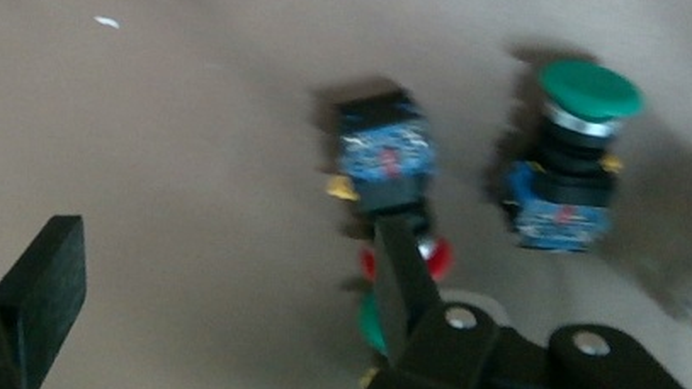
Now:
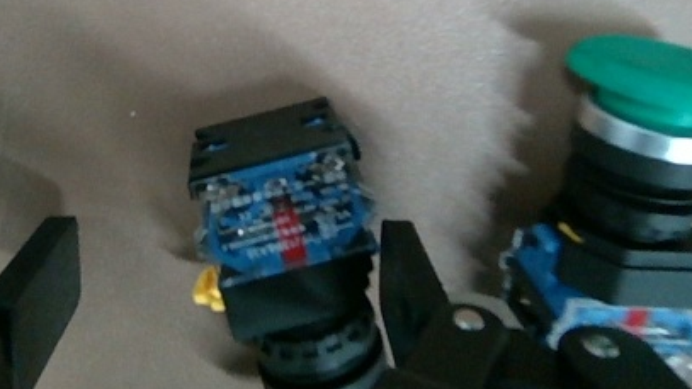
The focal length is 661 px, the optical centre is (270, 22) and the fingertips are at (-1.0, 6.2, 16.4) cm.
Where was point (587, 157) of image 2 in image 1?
[546, 130]
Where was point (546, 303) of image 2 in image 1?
[520, 201]
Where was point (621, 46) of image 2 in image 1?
[569, 71]
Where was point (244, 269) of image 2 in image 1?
[366, 178]
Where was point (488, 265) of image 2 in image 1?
[493, 181]
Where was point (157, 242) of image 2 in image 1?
[310, 163]
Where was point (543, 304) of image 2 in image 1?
[518, 202]
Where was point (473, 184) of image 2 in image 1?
[488, 138]
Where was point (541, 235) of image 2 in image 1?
[522, 166]
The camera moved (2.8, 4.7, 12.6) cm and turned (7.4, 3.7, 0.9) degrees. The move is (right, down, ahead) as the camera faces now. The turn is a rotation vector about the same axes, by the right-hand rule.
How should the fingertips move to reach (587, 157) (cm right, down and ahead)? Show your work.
In image 1: (546, 130)
Lens distortion: small
With the camera's turn undone = (546, 130) rotated by (-7.4, -3.7, -0.9) degrees = (507, 212)
Shift in x = 507 − 587 = -80 px
Pixels from centre = 507 − 270 = 237 px
Depth = (focal length × move right − pixels from centre × move ahead) ÷ shift = (661 × 2.8 − 237 × 12.6) ÷ (-80) = (1850.8 − 2986.2) ÷ (-80) = -1135.4 ÷ (-80) = 14.2 cm
Right of the camera = (x − centre x) × depth ÷ focal length = (587 − 270) × 14.2 ÷ 661 = 6.8 cm
Down from the camera = (y − centre y) × depth ÷ focal length = (157 − 22) × 14.2 ÷ 661 = 2.9 cm
From the fingertips = (right, down, depth) − fingertips = (6.8, 2.9, 14.2) − (-1.0, 6.2, 16.4) = (7.8, -3.3, -2.2) cm
Is that point where the fingertips would close? no
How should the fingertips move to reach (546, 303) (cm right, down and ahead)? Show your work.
In image 1: (520, 201)
Lens distortion: small
With the camera's turn undone = (520, 201) rotated by (-7.4, -3.7, -0.9) degrees = (486, 287)
Shift in x = 486 − 546 = -60 px
Pixels from centre = 486 − 270 = 216 px
Depth = (focal length × move right − pixels from centre × move ahead) ÷ shift = (661 × 2.8 − 216 × 12.6) ÷ (-60) = (1850.8 − 2721.6) ÷ (-60) = -870.8 ÷ (-60) = 14.5 cm
Right of the camera = (x − centre x) × depth ÷ focal length = (546 − 270) × 14.5 ÷ 661 = 6.1 cm
Down from the camera = (y − centre y) × depth ÷ focal length = (303 − 22) × 14.5 ÷ 661 = 6.2 cm
From the fingertips = (right, down, depth) − fingertips = (6.1, 6.2, 14.5) − (-1.0, 6.2, 16.4) = (7.1, 0.0, -1.9) cm
Is that point where the fingertips would close? no
